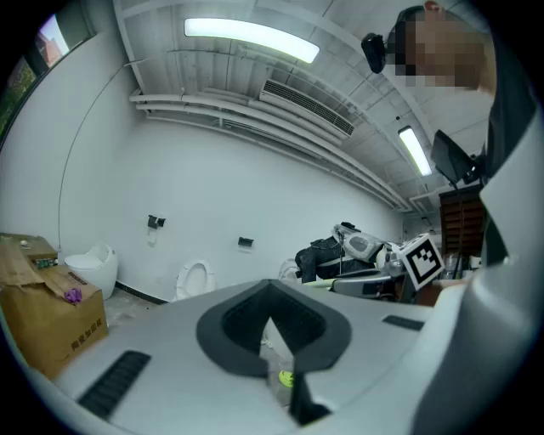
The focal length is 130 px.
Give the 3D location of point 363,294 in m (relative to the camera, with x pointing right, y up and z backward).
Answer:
(0.160, -0.134, -0.174)

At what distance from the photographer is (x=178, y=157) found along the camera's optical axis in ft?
4.745

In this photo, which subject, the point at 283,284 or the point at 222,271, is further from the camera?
the point at 222,271

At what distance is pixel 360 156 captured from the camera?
2.017m

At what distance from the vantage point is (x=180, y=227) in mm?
1373

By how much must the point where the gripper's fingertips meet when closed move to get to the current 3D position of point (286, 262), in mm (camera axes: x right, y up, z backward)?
(176, -491, -1357)

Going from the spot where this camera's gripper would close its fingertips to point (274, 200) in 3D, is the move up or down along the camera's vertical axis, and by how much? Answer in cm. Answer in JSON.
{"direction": "up", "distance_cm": 30.0}

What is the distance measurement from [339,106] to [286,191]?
1430 millimetres

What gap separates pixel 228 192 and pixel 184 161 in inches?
30.24

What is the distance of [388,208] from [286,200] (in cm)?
340.2

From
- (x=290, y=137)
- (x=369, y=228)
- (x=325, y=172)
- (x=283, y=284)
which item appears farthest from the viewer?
(x=369, y=228)

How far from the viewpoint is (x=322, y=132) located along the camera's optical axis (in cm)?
151.6

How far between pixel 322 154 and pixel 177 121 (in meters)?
2.306

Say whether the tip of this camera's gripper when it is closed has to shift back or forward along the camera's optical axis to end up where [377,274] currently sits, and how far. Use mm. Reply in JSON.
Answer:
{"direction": "forward", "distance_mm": 73}

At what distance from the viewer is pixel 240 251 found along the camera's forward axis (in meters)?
1.569

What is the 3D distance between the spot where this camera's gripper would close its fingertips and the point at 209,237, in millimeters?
1577

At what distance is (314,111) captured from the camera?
1266 millimetres

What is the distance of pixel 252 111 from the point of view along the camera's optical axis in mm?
1301

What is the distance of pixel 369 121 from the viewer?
131.2 centimetres

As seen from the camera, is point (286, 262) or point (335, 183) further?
point (335, 183)

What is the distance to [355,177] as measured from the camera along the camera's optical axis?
2373 mm

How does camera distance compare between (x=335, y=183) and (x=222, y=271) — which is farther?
(x=335, y=183)

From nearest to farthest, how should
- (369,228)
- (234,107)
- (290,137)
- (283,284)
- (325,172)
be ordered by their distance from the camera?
(283,284) < (234,107) < (290,137) < (325,172) < (369,228)

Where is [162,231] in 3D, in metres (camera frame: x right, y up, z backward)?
(-1.329, -0.175, -1.291)

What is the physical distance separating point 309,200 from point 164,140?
2.432 metres

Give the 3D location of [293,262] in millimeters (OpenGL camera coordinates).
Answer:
(269, -553, -1485)

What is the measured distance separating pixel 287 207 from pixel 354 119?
164.4 centimetres
